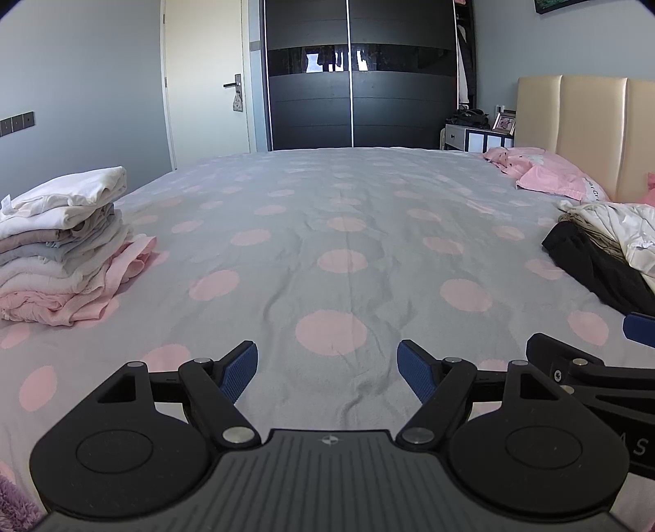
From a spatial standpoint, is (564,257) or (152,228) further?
(152,228)

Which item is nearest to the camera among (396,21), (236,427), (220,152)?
(236,427)

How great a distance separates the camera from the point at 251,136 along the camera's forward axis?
2.365 metres

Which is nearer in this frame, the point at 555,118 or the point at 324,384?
the point at 324,384

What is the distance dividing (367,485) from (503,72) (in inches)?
97.07

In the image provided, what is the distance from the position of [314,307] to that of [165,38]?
305.1 cm

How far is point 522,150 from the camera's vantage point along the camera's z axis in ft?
3.842

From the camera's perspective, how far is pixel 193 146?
7.948 ft

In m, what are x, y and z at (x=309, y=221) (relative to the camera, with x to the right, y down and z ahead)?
(-0.037, -0.101, 0.585)

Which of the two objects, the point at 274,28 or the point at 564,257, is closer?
the point at 564,257

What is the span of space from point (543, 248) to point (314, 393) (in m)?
0.489

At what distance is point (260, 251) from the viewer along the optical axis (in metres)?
0.475

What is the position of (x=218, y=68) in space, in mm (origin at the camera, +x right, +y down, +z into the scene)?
(-937, -1746, 2052)

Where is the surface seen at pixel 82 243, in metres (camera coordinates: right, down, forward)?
(-0.367, -0.045, 0.346)

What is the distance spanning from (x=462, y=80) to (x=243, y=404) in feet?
9.067

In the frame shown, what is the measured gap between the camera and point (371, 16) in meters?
1.803

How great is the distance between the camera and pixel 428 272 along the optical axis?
1.343 feet

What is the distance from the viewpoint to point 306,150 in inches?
59.44

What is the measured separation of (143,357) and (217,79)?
8.645 feet

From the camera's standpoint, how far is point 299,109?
228.0 centimetres

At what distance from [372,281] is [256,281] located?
0.153 m

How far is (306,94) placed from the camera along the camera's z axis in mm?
2212

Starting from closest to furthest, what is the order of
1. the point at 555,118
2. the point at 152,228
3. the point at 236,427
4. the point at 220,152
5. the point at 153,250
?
the point at 236,427, the point at 153,250, the point at 152,228, the point at 555,118, the point at 220,152
